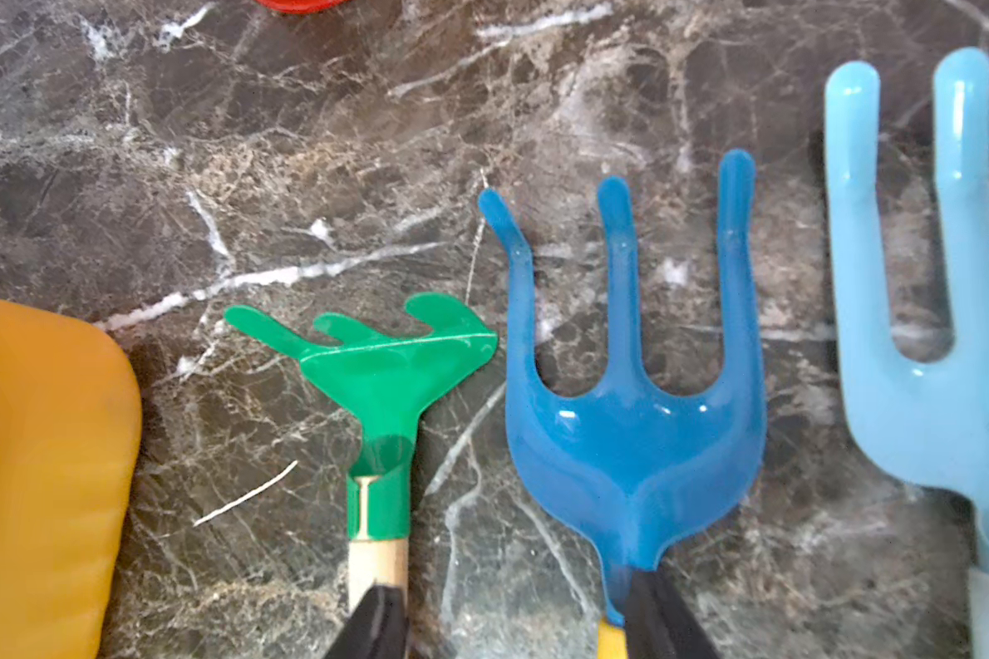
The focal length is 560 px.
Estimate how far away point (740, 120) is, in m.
0.170
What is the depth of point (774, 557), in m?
0.150
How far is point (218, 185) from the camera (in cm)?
22.3
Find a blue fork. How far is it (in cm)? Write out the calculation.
Pixel: (635, 459)
Edges: (530, 492), (760, 465)
Span in pixels = √((760 - 530)² + (492 - 465)²) = 232 px
Physical span ≈ 6.1 cm
Distance from the camera = focal length × physical span / span in pixels = 560 × 6.1 / 232 = 14.7 cm
